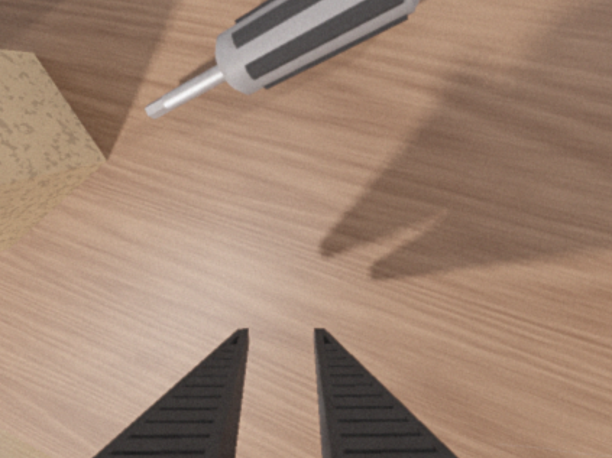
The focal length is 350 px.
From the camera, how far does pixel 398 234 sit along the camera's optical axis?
0.143 metres

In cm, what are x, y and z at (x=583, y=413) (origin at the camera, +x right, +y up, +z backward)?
(10.9, -7.3, -14.8)

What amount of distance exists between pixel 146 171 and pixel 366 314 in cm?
12.3

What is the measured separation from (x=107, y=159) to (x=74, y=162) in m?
0.018

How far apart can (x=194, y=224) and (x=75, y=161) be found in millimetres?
60

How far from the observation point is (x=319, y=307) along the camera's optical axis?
166mm

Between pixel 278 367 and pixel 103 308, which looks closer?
pixel 278 367

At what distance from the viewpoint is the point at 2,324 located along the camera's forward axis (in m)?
0.248

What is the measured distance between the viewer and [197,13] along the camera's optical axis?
0.134m

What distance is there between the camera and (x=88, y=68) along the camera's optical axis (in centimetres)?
15.6

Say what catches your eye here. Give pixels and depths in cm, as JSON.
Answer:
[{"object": "screwdriver", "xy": [311, 20], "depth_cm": 10.3}]

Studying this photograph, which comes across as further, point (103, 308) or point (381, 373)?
point (103, 308)

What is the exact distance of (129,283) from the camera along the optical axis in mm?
197

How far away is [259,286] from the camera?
0.562 ft

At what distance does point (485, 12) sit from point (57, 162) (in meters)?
0.172

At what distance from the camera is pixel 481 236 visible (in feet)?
0.441

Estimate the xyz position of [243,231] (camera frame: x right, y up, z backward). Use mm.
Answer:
(-29, -1, -163)
